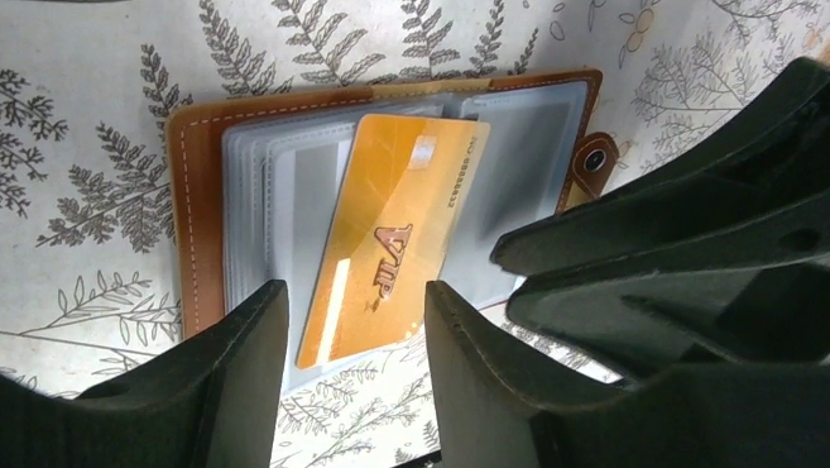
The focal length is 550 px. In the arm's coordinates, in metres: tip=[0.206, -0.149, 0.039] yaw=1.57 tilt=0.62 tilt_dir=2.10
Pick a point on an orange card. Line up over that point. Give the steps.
Orange card: at (413, 160)
Going straight down, the gripper lands at: (326, 251)
Gap right in the picture ≈ 0.028 m
Gap up in the picture ≈ 0.024 m
Picture right, in the arm's axes = (cos(yaw), sin(yaw)) = (cos(1.57), sin(1.57)) = (0.001, 1.000)
Picture up, in the arm's axes = (-sin(yaw), cos(yaw)) = (-1.000, 0.001)
Move = gap right · picture right + gap up · picture up = 0.028 · (0.001, 1.000) + 0.024 · (-1.000, 0.001) = (-0.024, 0.028) m
New position = tip + move = (0.206, -0.149) + (-0.024, 0.028) = (0.182, -0.121) m
Distance to move = √((-0.024)² + 0.028²) = 0.037 m
Lined up before the move (within 0.02 m)? 0.037 ≥ 0.02, so no
